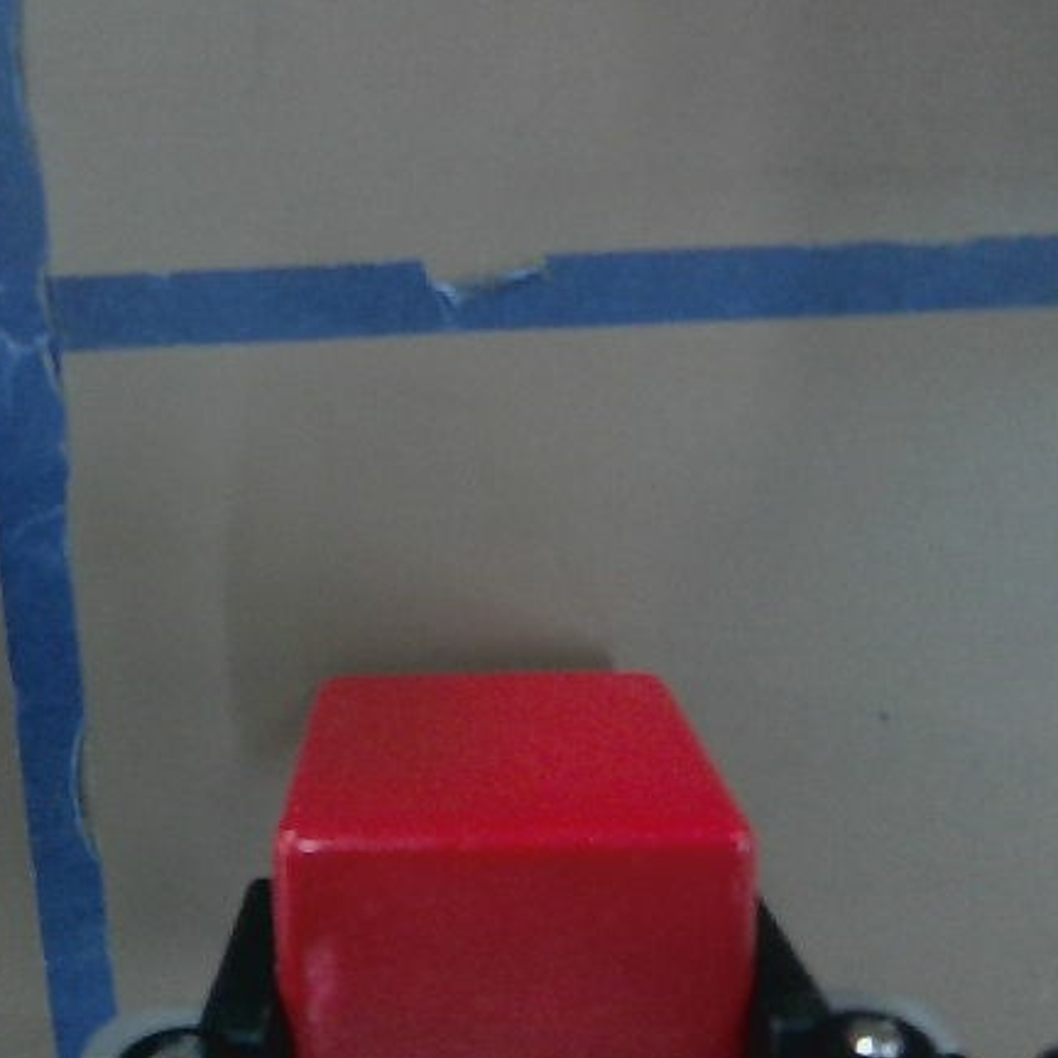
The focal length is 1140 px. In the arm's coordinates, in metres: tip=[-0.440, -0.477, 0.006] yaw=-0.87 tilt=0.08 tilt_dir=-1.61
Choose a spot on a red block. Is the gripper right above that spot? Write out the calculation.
Red block: pixel (520, 855)
Where the gripper would land: (481, 895)
Gap right in the picture ≈ -0.001 m
Gap up in the picture ≈ 0.031 m
Picture right, in the arm's axes = (cos(yaw), sin(yaw)) = (cos(-0.87), sin(-0.87)) = (0.645, -0.764)
Picture up, in the arm's axes = (-sin(yaw), cos(yaw)) = (0.764, 0.645)
Move = gap right * picture right + gap up * picture up = -0.001 * (0.645, -0.764) + 0.031 * (0.764, 0.645) = (0.023, 0.021) m
Target = tip + move = (-0.440, -0.477) + (0.023, 0.021) = (-0.417, -0.456) m
Distance to move = sqrt(0.023^2 + 0.021^2) = 0.031 m
Lined up (within 0.02 m)? 0.031 >= 0.02, so no
